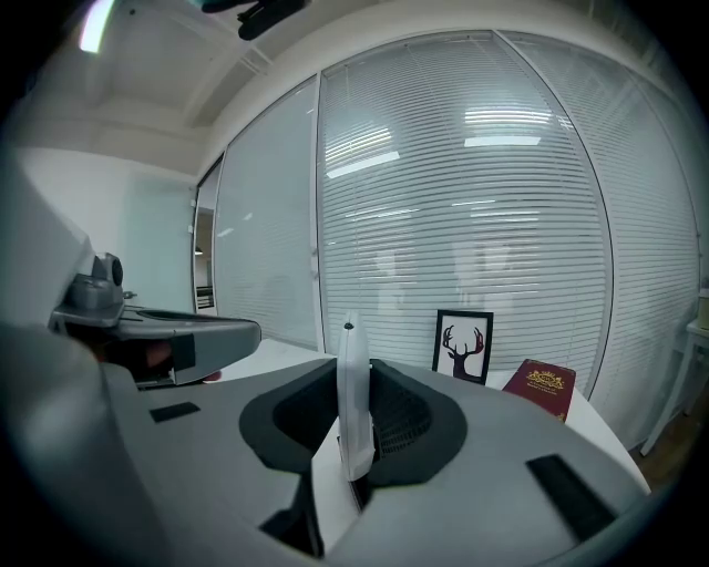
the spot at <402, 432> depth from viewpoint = 0.061 m
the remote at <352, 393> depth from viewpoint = 0.087 m
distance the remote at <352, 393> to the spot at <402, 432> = 0.035 m
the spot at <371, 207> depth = 0.568 m
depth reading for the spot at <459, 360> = 0.394 m
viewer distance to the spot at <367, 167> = 0.563 m
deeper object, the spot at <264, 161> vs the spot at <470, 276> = the spot at <264, 161>
